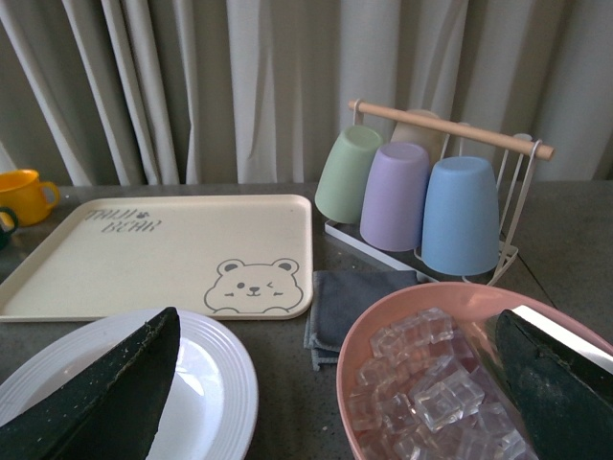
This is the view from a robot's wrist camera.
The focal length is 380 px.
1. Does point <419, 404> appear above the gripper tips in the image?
No.
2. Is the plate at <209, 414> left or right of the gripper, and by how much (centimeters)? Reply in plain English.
Centering the tool tip on the plate at <209, 414> calls for a sideways translation of 8.9 centimeters to the left.
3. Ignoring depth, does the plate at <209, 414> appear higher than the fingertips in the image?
No.
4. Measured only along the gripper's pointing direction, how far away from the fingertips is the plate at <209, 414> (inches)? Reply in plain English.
Moving straight along its axis, the tool tip reaches the level of the plate at <209, 414> after 4.7 inches.
